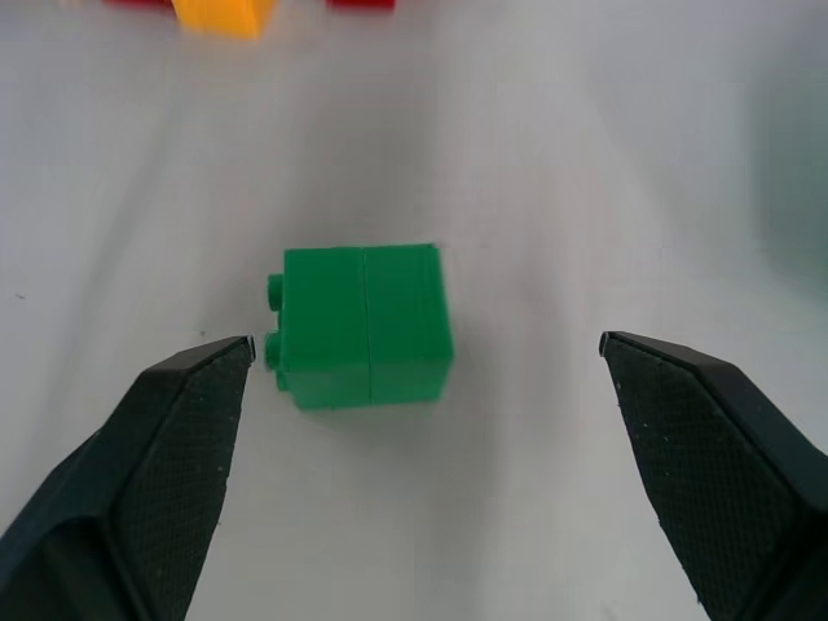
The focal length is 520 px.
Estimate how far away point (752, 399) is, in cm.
6.9
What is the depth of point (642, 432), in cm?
8.8
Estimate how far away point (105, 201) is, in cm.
16.2
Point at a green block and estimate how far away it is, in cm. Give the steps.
Pixel: (364, 337)
Edges: (279, 330), (448, 324)
Apparent span = √((448 - 279)² + (330 - 324)²) = 169 px
True span ≈ 3.7 cm
Depth = focal length · true span / apparent span = 520 · 3.7 / 169 = 11.4 cm
